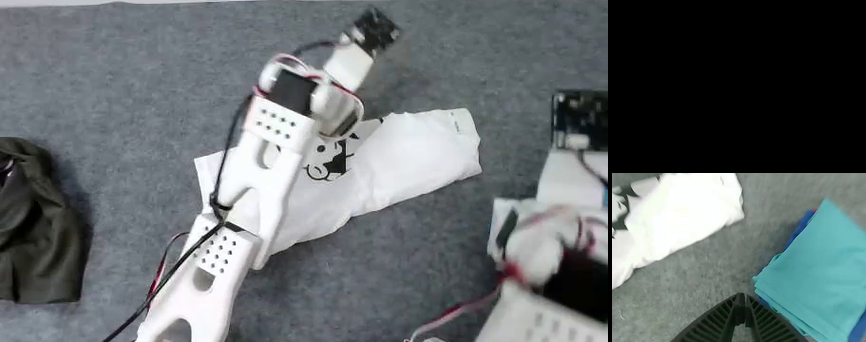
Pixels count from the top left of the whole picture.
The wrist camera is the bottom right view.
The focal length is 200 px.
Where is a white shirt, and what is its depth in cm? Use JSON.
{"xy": [679, 218], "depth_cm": 29.9}
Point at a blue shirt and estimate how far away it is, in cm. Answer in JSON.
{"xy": [859, 329], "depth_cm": 24.4}
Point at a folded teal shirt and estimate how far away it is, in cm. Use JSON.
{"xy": [829, 271], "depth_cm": 25.2}
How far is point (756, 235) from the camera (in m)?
0.313
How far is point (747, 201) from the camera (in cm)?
32.2
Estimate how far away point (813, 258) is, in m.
0.254
